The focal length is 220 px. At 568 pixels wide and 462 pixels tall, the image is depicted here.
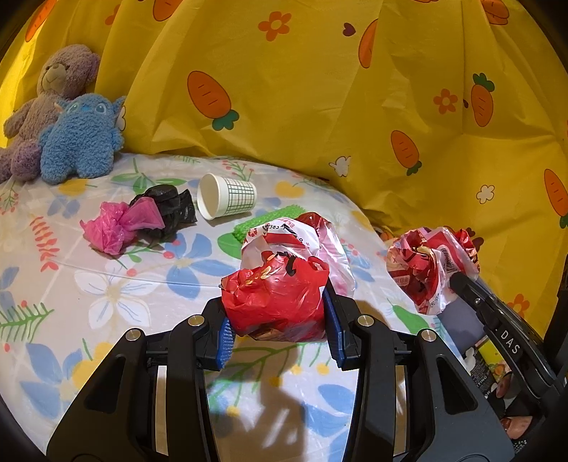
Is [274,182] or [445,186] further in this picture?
[445,186]

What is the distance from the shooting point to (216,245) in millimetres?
279

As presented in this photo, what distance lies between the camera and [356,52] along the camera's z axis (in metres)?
0.30

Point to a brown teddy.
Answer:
(51,103)

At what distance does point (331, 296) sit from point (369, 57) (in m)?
0.47

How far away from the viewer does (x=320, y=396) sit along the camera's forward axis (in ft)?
0.52

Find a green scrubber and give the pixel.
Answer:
(253, 225)

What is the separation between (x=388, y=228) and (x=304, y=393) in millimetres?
649

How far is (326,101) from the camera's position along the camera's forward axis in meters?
0.38

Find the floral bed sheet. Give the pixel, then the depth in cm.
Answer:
[116, 296], 16.3 cm

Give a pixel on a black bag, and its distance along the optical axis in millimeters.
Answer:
(171, 206), 217 millimeters

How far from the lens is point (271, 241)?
125mm

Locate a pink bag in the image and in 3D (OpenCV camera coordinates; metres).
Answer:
(121, 224), at (-0.185, -0.006, 0.199)

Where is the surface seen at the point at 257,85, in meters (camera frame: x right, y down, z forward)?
(-0.056, -0.316, 0.399)

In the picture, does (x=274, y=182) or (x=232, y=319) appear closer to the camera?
(x=232, y=319)

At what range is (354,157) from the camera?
1.663 feet

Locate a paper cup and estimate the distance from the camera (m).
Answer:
(227, 201), 0.296 m

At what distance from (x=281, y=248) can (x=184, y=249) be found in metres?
0.18

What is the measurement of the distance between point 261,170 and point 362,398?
1.572ft

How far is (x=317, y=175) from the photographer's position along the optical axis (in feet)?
1.75

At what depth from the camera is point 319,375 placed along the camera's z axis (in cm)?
17.7

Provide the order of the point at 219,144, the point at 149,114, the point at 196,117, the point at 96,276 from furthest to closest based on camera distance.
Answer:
1. the point at 219,144
2. the point at 196,117
3. the point at 149,114
4. the point at 96,276

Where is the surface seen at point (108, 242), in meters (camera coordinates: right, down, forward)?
(-0.190, 0.013, 0.179)
